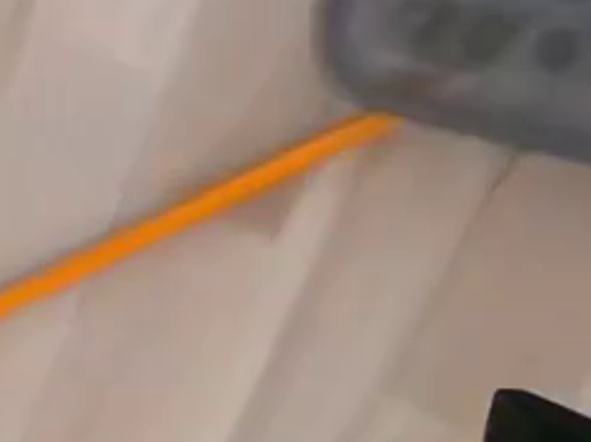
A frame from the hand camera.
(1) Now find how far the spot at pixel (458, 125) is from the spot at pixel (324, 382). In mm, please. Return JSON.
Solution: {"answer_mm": 83}
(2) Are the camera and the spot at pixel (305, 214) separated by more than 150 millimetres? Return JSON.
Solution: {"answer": true}
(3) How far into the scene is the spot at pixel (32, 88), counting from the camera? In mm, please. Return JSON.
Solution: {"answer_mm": 232}
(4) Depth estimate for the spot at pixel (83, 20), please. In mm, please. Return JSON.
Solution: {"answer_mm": 227}
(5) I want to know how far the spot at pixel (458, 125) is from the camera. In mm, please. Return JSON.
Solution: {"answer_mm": 222}
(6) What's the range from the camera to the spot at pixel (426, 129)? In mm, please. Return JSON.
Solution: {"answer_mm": 223}
